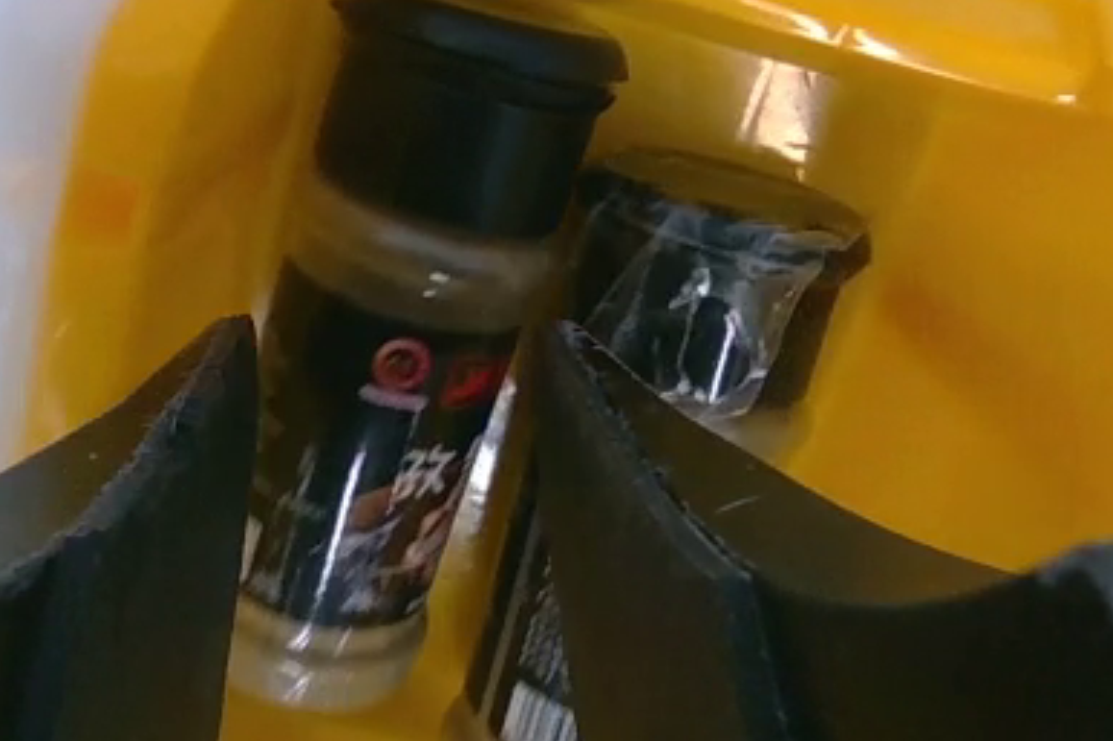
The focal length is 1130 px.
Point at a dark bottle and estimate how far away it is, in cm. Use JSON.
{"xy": [462, 102], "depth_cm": 14.1}
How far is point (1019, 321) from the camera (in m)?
0.14
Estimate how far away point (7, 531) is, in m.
0.08
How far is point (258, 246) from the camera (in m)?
0.16
